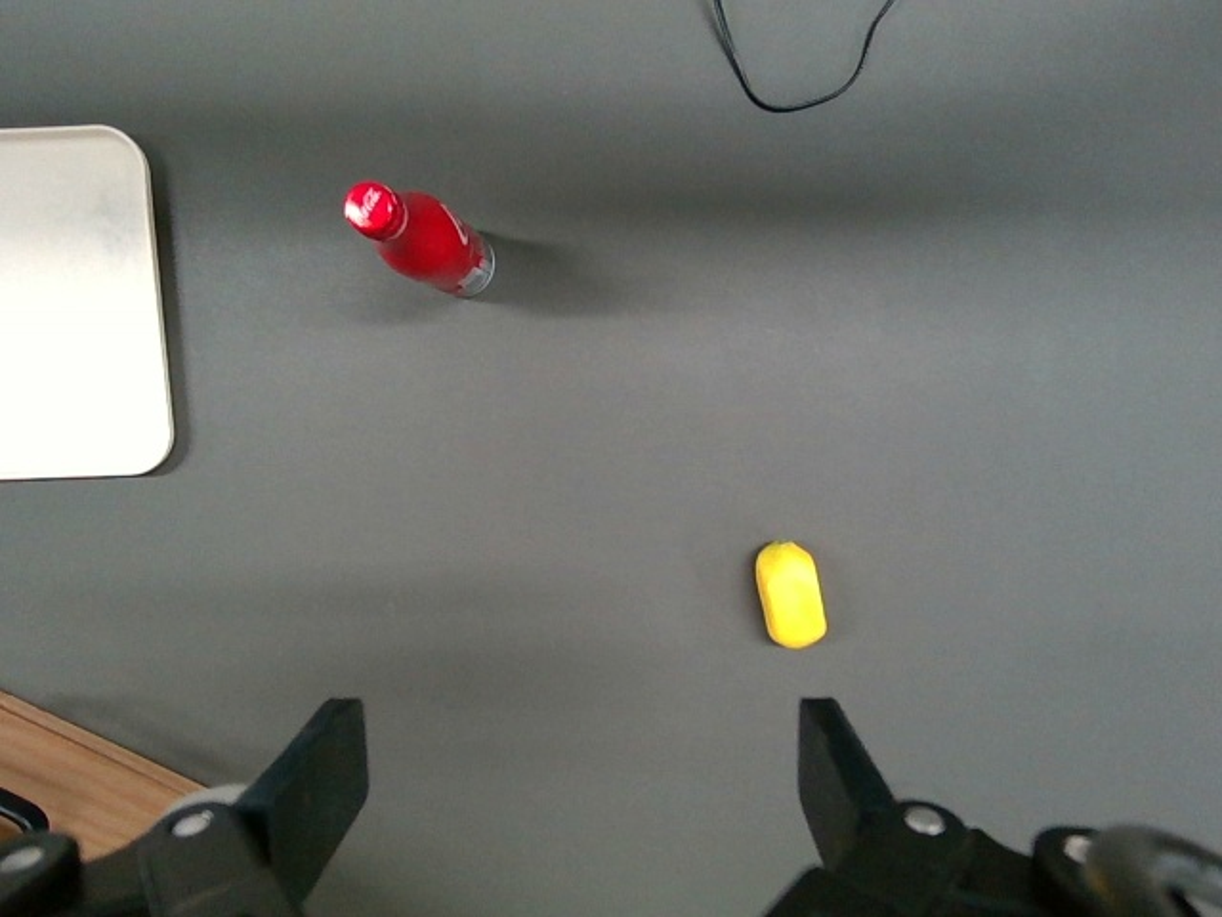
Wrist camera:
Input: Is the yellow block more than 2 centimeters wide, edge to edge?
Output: yes
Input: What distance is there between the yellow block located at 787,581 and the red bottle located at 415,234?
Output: ~34.9 centimeters
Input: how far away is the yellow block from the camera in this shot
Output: ~55.7 centimeters
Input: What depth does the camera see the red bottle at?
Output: ~41.4 centimeters
